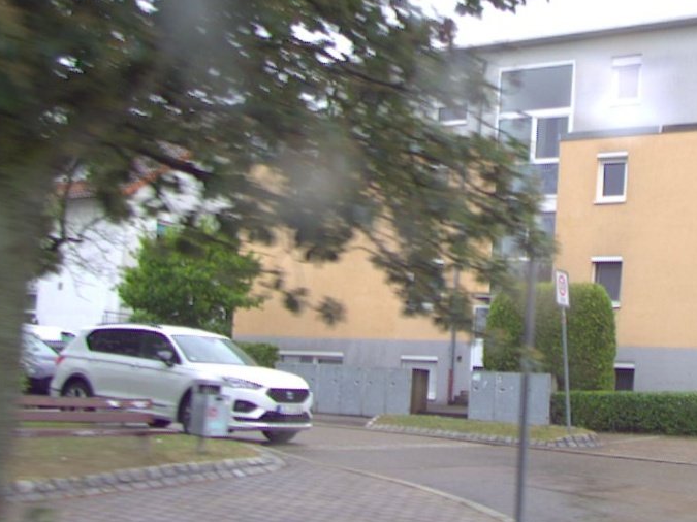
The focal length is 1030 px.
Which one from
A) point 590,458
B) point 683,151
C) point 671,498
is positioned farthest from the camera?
point 683,151

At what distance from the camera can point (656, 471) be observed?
13053mm

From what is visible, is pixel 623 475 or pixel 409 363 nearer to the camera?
pixel 623 475

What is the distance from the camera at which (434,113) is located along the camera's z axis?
205 inches

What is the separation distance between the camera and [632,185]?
26697mm

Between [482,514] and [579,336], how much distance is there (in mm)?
13878

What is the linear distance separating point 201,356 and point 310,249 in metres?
10.2

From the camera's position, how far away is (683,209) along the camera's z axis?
25850 mm

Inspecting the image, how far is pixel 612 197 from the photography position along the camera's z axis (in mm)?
26996

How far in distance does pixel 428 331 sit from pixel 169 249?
955 inches

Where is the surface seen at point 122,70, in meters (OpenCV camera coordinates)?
(-0.83, -0.67, 4.00)

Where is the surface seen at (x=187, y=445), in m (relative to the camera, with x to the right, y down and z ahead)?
(-1.82, 2.06, 11.87)

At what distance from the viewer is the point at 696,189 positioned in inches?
1013

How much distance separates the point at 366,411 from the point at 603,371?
593 cm

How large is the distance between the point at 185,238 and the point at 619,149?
23.2 m

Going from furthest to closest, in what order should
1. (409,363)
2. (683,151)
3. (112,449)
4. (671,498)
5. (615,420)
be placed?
1. (683,151)
2. (409,363)
3. (615,420)
4. (112,449)
5. (671,498)

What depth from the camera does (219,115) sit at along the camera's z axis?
4652 mm

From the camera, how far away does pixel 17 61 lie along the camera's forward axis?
391 cm

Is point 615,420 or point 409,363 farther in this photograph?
point 409,363

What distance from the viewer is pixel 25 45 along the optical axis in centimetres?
366

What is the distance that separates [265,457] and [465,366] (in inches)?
694

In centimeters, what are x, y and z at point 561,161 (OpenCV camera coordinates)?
(586, -259, 2793)
